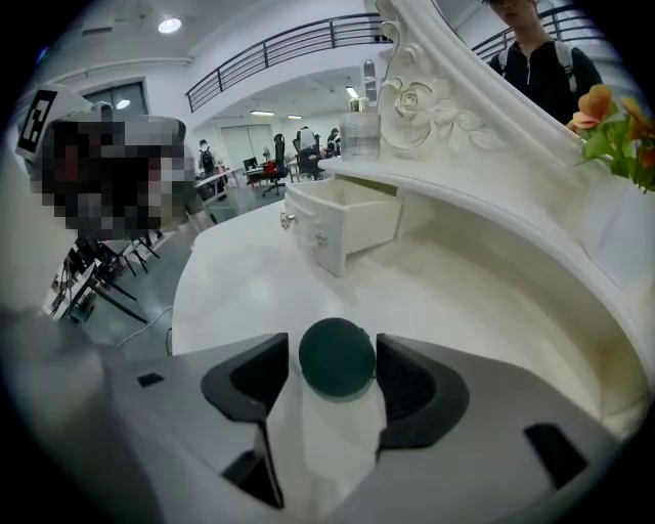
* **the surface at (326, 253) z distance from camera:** 0.17 m
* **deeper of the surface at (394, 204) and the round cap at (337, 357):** the surface at (394, 204)
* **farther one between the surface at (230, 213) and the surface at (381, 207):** the surface at (230, 213)
